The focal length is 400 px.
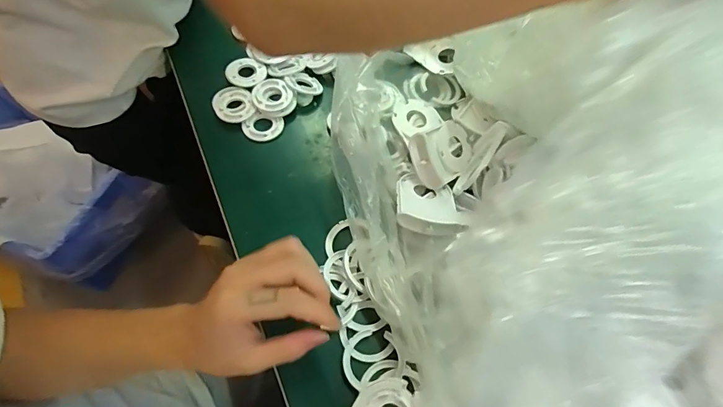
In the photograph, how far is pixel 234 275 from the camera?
0.280 m

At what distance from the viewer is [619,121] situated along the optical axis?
246 millimetres

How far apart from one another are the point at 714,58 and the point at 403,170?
0.853 ft

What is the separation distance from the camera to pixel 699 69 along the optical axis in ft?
0.754

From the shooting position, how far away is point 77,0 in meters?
0.402

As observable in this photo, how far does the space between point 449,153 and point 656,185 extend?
0.212 meters

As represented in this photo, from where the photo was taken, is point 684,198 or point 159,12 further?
point 159,12

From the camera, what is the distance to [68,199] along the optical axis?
115.9cm

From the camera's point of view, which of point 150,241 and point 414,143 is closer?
point 414,143

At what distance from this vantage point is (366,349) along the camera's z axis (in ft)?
1.139

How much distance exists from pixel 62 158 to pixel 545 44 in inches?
49.12

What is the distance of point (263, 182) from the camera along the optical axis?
1.368 ft

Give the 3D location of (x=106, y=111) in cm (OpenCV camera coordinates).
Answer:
(-32.7, -11.7, 51.7)

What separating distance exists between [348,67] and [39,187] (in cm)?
109.3

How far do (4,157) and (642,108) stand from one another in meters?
1.329

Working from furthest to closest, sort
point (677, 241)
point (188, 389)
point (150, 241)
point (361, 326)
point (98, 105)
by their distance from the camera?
point (150, 241) > point (98, 105) > point (188, 389) > point (361, 326) > point (677, 241)

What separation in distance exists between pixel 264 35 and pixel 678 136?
0.277 metres

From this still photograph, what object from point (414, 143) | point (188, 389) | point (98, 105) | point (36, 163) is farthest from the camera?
point (36, 163)

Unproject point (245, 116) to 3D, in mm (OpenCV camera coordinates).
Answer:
(-127, -96, 443)

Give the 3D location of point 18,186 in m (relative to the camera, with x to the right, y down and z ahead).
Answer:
(-0.903, -0.045, 1.064)

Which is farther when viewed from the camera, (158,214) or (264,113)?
(158,214)

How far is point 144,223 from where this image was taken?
117.5 centimetres

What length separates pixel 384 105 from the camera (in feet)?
1.524
